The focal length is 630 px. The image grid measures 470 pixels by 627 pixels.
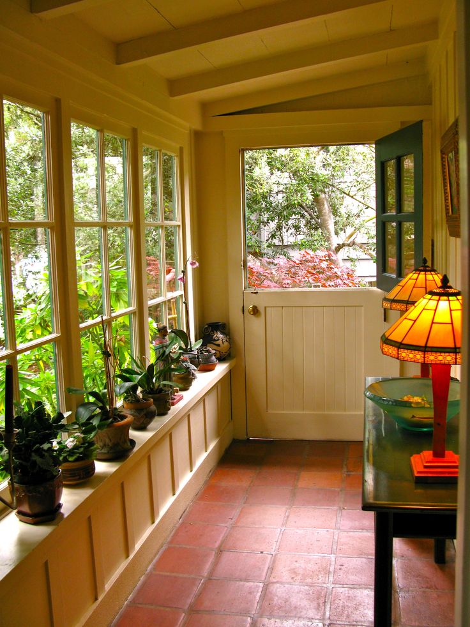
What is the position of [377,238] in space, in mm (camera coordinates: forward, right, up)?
(4574, 1031, 545)

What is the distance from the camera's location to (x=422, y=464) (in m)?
2.13

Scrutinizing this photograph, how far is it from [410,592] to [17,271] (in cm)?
222

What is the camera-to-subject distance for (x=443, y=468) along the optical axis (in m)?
2.10

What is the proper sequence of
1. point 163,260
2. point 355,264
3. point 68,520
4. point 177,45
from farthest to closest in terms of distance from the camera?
1. point 355,264
2. point 163,260
3. point 177,45
4. point 68,520

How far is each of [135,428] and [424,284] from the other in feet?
5.34

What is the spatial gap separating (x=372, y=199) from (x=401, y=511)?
3207 mm

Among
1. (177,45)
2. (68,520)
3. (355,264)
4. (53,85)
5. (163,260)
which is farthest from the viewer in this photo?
(355,264)

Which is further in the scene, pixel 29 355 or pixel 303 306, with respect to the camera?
pixel 303 306

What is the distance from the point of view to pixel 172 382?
3.44m

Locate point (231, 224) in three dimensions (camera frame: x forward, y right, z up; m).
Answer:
(4.84, -0.03, 0.68)

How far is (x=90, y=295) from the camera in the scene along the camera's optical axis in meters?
3.02

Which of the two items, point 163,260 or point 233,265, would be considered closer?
point 163,260

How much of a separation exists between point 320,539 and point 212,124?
9.93 feet

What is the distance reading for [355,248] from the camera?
4793mm

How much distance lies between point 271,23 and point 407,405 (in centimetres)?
197

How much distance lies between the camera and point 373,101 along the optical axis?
4.63 metres

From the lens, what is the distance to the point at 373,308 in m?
4.77

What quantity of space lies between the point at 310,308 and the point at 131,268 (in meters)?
1.78

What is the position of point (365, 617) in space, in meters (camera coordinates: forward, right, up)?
(2.68, 0.55, -1.29)

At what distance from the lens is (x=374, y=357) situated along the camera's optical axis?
4.81m

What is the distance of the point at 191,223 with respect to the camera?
4648 mm
